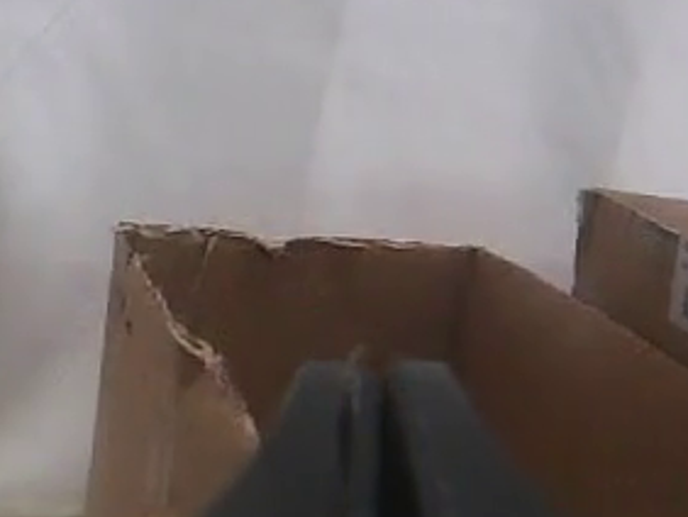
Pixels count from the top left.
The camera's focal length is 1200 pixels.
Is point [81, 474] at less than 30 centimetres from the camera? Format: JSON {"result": false}
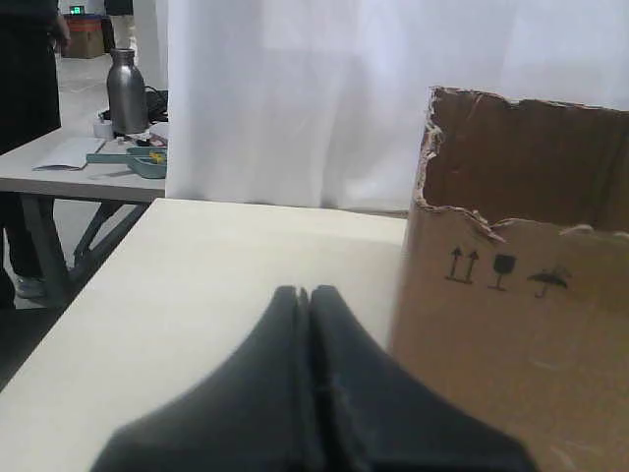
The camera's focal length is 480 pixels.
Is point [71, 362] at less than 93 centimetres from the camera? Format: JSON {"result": true}
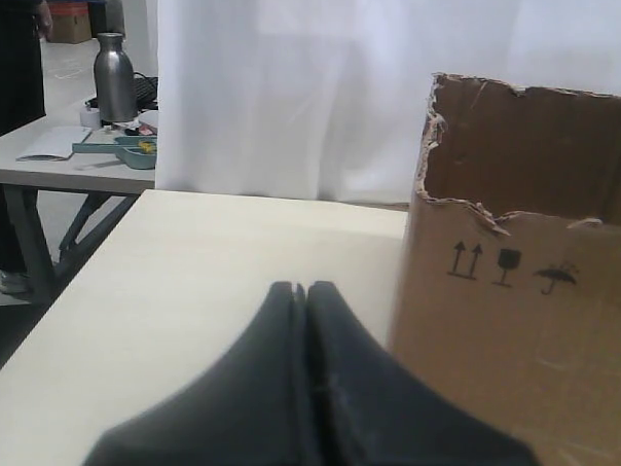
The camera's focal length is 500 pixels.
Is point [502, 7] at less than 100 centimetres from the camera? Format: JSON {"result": true}
